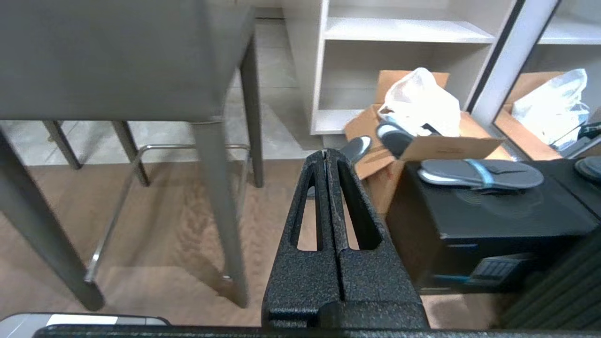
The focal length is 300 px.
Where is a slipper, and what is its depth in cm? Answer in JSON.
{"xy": [481, 174], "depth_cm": 69.8}
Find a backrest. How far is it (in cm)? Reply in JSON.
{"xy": [107, 59], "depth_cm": 32.8}
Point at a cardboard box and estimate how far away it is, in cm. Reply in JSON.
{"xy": [378, 168], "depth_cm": 84.6}
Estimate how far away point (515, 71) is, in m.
0.893
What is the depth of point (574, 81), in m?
0.943
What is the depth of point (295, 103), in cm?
145.6
